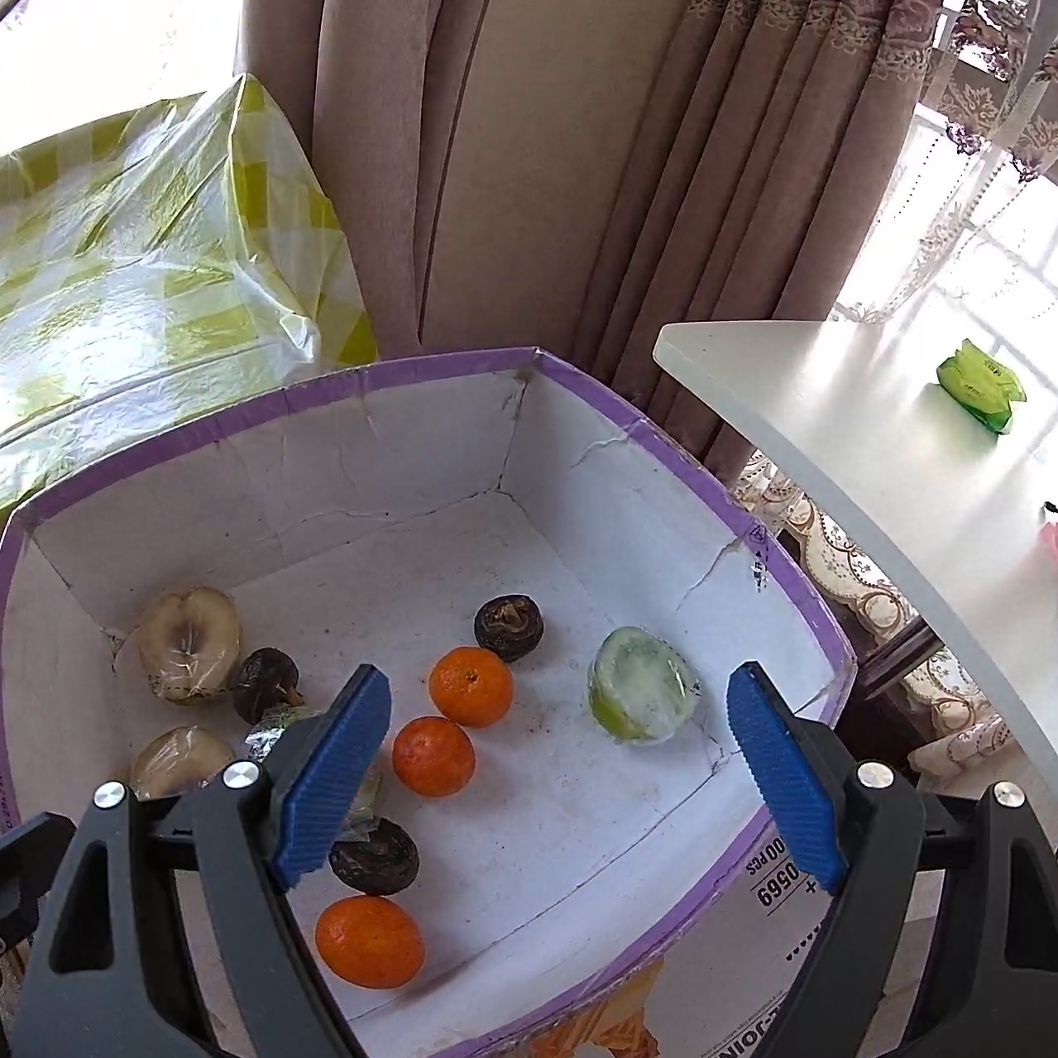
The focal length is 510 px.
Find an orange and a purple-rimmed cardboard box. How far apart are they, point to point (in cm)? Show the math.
Orange: pixel (471, 686), depth ≈ 23.4 cm
Purple-rimmed cardboard box: pixel (356, 508), depth ≈ 29.0 cm
Difference in the image plane ≈ 12.0 cm
Depth difference = 29.0 − 23.4 = 5.6 cm
Distance = √(difference in the image plane² + depth difference²) = √(12.0² + 5.6²) = 13.2 cm
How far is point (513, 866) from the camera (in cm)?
20.8
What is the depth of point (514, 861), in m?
0.21
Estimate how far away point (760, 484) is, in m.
0.92
